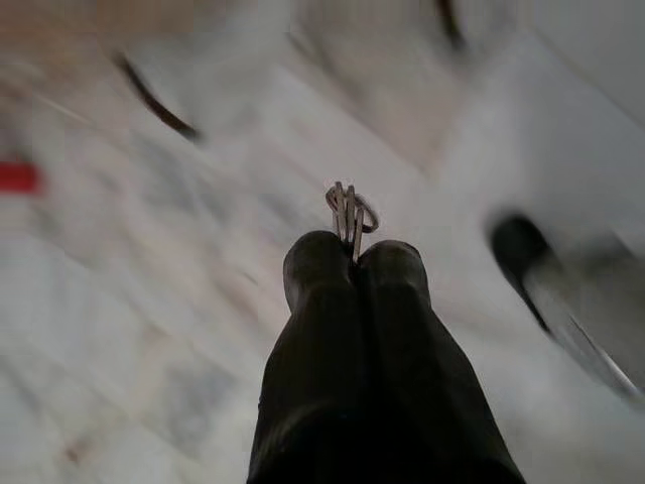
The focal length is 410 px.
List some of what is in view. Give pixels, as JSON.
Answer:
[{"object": "key ring", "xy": [350, 209]}]

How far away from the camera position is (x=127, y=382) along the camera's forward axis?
3.099ft

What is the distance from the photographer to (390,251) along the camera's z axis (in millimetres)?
88

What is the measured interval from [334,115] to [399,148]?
129 mm

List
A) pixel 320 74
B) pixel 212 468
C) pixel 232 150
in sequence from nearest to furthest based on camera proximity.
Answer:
pixel 320 74
pixel 232 150
pixel 212 468

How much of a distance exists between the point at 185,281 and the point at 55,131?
484mm

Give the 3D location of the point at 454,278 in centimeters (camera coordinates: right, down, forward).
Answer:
(20.1, 5.6, 65.0)

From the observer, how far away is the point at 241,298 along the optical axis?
802 mm

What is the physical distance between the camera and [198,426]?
87.5 centimetres

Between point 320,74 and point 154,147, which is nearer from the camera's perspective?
point 320,74

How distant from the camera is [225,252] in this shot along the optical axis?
80.3cm

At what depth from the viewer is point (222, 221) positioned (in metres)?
0.798

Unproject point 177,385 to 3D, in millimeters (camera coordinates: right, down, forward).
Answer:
(-331, 312, 887)

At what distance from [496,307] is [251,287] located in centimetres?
44.0

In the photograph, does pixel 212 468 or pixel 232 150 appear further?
pixel 212 468

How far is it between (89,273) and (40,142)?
1.097ft

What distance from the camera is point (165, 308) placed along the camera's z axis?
2.870 ft

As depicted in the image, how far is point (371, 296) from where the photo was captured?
0.074 metres
